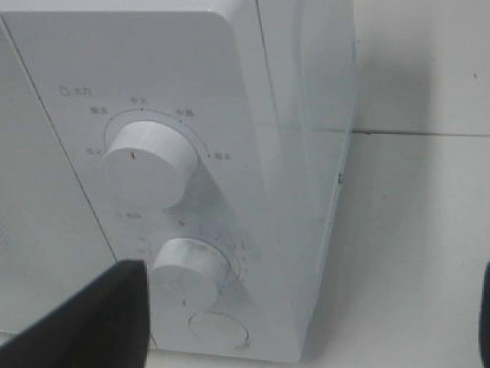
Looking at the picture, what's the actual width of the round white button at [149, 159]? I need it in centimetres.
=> 3.4 cm
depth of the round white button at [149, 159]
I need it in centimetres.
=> 24.1 cm
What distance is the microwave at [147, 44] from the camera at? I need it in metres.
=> 0.226 m
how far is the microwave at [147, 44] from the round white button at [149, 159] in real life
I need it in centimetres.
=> 4.7 cm
